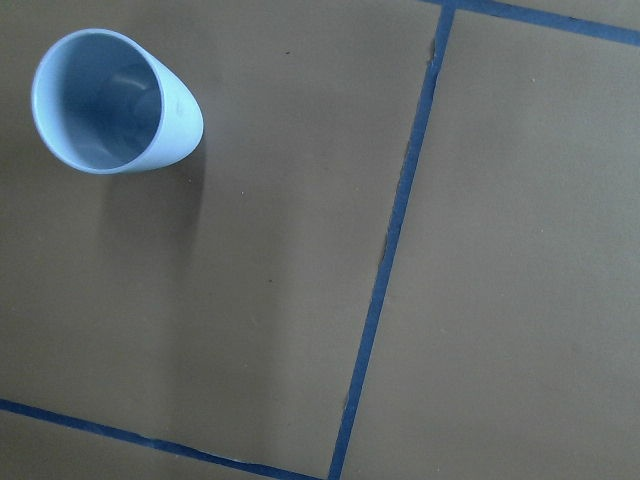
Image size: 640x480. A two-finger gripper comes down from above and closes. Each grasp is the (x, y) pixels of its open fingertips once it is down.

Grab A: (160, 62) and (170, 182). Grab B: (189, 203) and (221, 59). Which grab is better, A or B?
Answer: A

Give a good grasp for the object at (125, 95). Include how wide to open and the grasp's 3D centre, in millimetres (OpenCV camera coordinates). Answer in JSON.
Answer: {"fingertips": [[151, 180], [179, 64]], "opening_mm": 90, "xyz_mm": [-119, -88, 353]}

